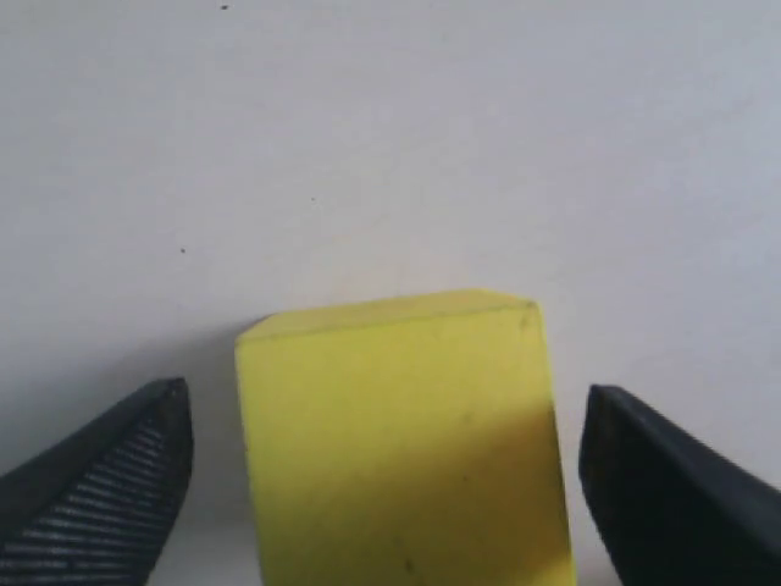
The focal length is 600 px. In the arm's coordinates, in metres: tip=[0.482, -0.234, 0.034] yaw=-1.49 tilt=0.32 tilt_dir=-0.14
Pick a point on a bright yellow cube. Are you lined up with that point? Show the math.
Bright yellow cube: at (403, 446)
Where the gripper would land: (396, 426)
Error right in the image ≈ 0.000 m
Error up in the image ≈ -0.001 m
Image right, in the arm's axes = (cos(yaw), sin(yaw)) = (cos(-1.49), sin(-1.49)) = (0.081, -0.997)
Image up, in the arm's axes = (-sin(yaw), cos(yaw)) = (0.997, 0.081)
Move = error right × image right + error up × image up = 0.000 × (0.081, -0.997) + (-0.001) × (0.997, 0.081) = (-0.001, 0.000) m
Goal = tip + move = (0.482, -0.234) + (-0.001, 0.000) = (0.481, -0.234) m
Distance to move = √((-0.001)² + 0.000²) = 0.001 m
Lined up (within 0.02 m)? 0.001 < 0.02, so yes
